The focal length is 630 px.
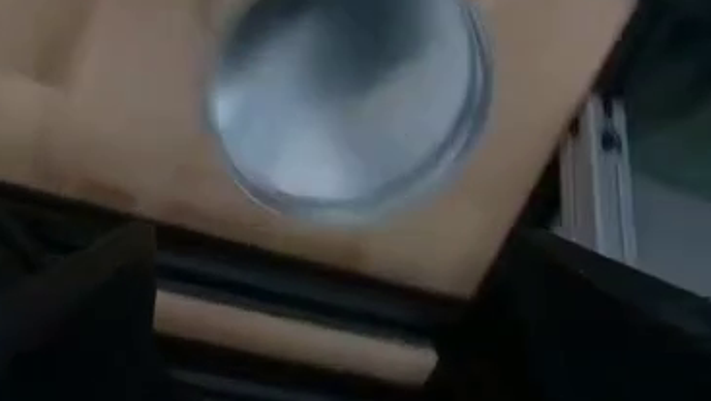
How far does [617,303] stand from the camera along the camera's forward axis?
8.2 cm

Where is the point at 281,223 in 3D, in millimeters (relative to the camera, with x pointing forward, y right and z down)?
(269, -32, 10)

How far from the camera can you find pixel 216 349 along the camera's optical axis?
0.28 metres

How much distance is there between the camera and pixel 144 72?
0.22 meters

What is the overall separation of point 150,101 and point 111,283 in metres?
0.16

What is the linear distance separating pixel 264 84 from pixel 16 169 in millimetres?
144

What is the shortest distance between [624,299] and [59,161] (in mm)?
212

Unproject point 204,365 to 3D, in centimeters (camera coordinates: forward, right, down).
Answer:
(27.7, -6.7, 7.2)

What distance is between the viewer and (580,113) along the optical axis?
279 millimetres

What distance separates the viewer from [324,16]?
0.14 m

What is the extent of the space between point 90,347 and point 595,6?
0.24 metres

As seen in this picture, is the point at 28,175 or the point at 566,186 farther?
the point at 566,186

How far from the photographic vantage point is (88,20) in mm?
210

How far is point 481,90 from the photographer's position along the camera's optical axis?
0.504 feet

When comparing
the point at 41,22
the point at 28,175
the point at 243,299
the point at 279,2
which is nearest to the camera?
the point at 279,2

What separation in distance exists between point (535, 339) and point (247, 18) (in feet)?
0.28

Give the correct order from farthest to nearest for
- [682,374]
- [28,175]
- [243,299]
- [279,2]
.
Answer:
[243,299] → [28,175] → [279,2] → [682,374]

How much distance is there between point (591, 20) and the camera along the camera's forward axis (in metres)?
0.26

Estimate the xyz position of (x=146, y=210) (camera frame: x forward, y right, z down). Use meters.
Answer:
(0.251, -0.086, 0.004)

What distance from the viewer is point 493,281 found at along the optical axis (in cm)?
30.9

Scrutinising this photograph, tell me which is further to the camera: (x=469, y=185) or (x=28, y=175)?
(x=469, y=185)

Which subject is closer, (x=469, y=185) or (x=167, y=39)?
(x=167, y=39)

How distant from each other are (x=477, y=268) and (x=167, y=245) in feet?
0.48
